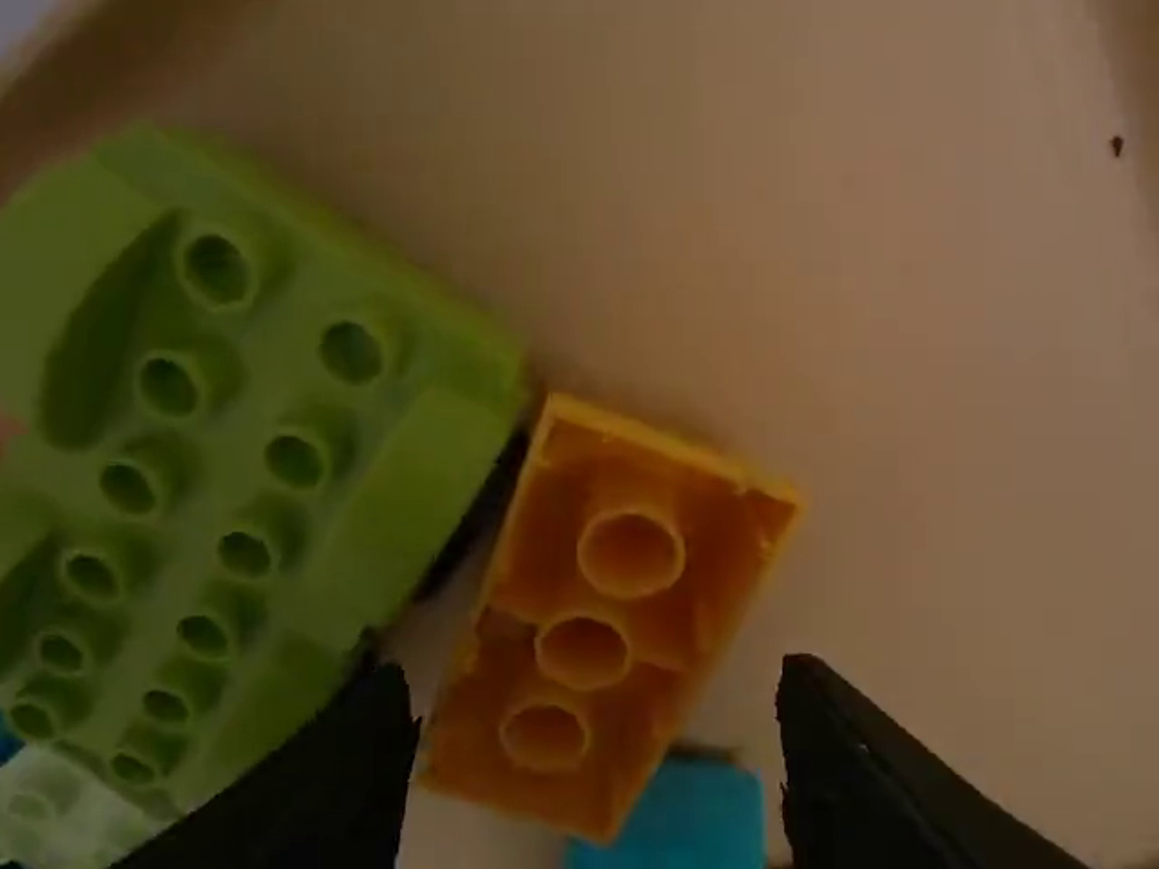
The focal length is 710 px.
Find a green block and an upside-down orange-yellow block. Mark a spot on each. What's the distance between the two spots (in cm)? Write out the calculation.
Green block: at (236, 417), depth ≈ 8.4 cm
Upside-down orange-yellow block: at (634, 553), depth ≈ 8.7 cm
Difference in the image plane ≈ 5.0 cm
Depth difference = 8.7 - 8.4 = 0.3 cm
Total distance = √(difference in the image plane² + depth difference²) = √(5.0² + 0.3²) = 5.0 cm
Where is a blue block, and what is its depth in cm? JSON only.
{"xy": [689, 815], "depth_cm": 11.8}
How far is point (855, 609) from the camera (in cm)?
11.4
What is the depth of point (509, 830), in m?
0.141
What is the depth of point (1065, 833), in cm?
13.1
